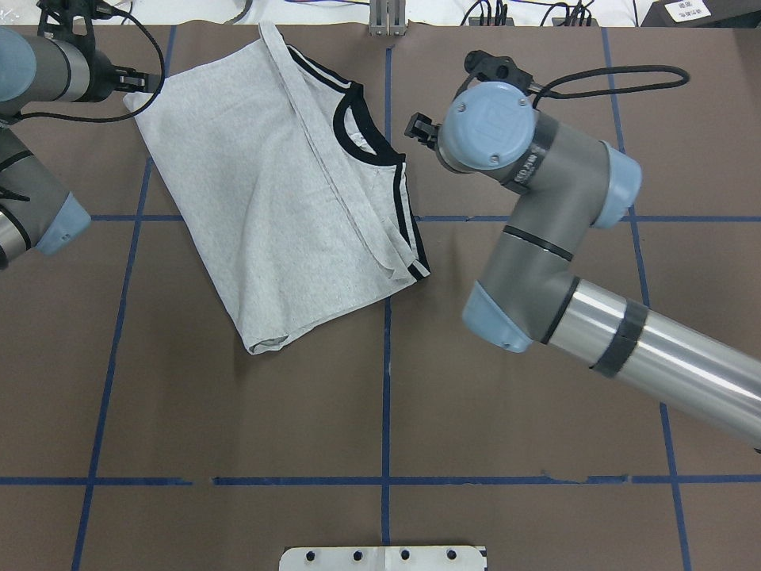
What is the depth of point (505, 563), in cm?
72.2
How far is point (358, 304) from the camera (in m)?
0.834
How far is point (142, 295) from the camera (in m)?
0.850
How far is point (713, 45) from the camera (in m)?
1.030
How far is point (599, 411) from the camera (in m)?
0.793
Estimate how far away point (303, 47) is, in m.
1.023
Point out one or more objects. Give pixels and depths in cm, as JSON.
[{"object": "aluminium frame post", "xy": [387, 17], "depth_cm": 99.1}]
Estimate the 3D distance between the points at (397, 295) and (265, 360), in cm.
22.0
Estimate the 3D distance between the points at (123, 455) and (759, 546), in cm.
86.4
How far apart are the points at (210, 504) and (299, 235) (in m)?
0.409
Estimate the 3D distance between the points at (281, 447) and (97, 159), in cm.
58.1
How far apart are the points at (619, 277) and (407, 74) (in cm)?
51.2
